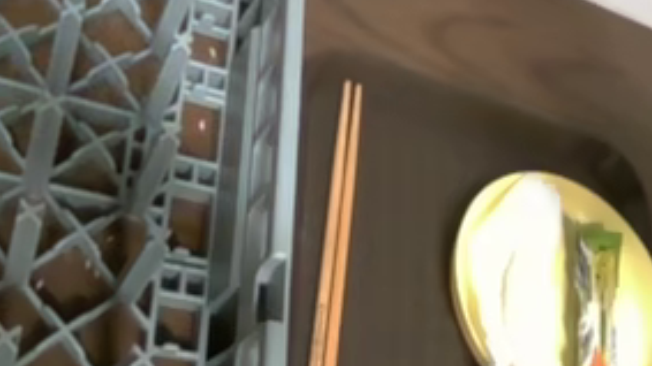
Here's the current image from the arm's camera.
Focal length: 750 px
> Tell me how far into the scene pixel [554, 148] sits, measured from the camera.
0.585 m
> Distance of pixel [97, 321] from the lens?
0.374 m
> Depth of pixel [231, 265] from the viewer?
0.384 m
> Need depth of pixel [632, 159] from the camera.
0.623 m
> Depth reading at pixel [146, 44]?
0.459 m
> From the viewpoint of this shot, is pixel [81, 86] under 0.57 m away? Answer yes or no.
Yes
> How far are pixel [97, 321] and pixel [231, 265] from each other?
0.074 m
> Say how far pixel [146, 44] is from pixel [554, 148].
0.315 m
